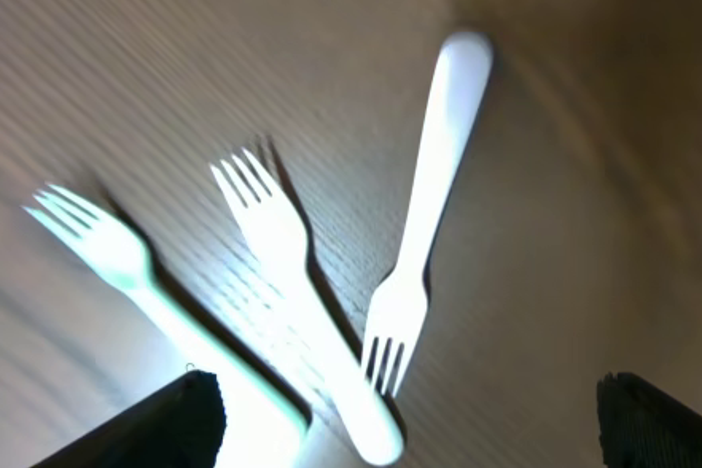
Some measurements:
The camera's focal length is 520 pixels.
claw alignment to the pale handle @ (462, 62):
right 1.0 inches, up 1.4 inches
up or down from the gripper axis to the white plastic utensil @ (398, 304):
down
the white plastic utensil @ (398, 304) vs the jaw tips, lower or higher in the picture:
higher
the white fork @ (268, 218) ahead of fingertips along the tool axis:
5.2 inches
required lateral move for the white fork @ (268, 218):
left
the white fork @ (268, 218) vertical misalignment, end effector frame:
down 1.1 inches
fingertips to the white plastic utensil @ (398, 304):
5.4 inches
